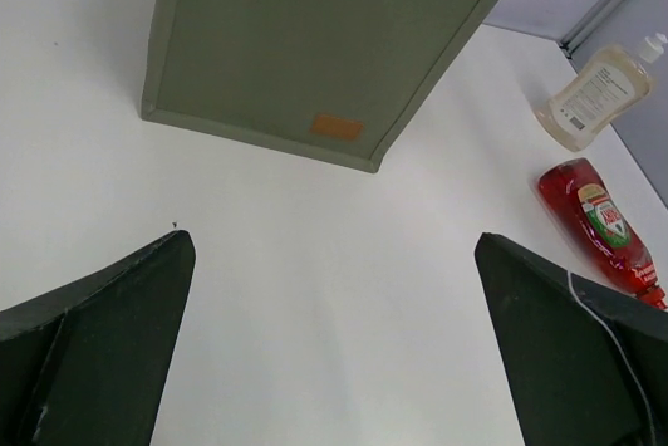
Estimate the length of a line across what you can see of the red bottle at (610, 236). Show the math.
Physical size ≈ 6.4 cm
Edge pixels: (586, 253), (628, 225)
Apparent size = sqrt((628 - 586)^2 + (253 - 225)^2) = 50 px
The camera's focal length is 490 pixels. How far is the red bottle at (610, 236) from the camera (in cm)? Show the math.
Depth = focal length * physical size / apparent size = 490 * 6.4 / 50 = 62.7 cm
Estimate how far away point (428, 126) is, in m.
0.62
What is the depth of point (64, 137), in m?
0.41
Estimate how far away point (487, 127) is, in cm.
67.8
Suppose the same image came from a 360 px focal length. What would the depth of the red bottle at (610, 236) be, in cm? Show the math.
Depth = focal length * physical size / apparent size = 360 * 6.4 / 50 = 46.1 cm
